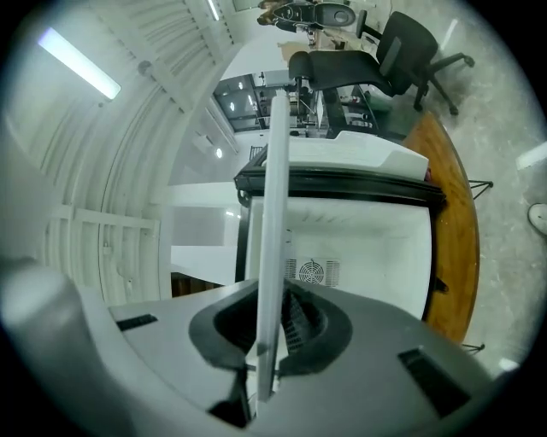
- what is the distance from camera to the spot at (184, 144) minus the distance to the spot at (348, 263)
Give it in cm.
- by 117.0 cm
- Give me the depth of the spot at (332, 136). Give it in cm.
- 90.4 cm.
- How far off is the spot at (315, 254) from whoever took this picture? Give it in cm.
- 42.4 cm, roughly.
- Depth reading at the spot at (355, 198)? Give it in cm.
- 23.8 cm from the camera.
